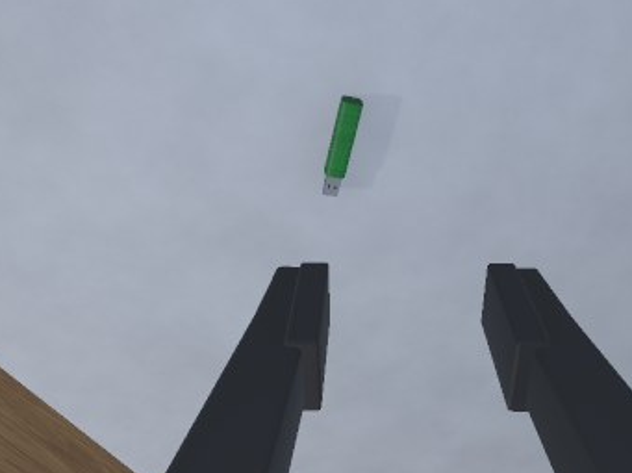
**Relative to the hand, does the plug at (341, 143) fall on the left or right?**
Left

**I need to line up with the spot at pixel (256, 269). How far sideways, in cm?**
7.5cm left

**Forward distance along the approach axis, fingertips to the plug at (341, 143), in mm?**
155mm

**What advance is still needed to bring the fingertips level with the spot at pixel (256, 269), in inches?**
6.7in

